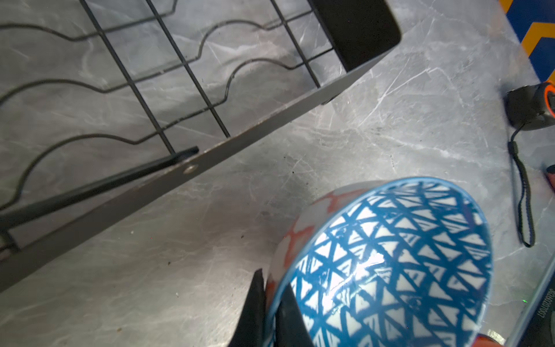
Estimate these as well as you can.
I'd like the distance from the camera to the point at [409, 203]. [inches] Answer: It's roughly 4.4 in from the lens.
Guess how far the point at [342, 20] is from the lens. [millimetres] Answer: The depth is 157 mm.
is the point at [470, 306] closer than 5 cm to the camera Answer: no
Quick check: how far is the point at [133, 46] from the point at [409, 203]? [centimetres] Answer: Estimated: 21.2 cm.
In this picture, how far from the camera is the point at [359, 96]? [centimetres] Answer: Roughly 20.8 cm.
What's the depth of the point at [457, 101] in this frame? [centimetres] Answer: I'd say 25.2 cm.
